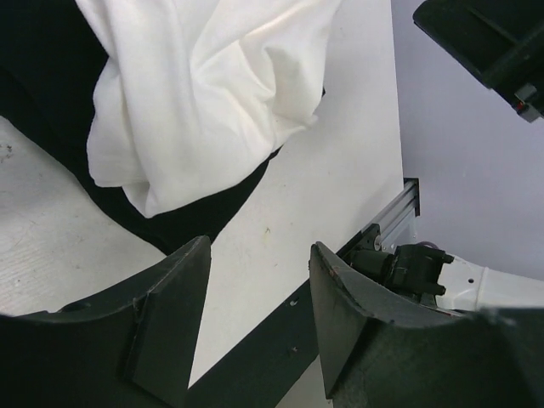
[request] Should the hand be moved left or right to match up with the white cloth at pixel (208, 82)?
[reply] left
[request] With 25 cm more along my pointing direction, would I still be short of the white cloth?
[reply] no
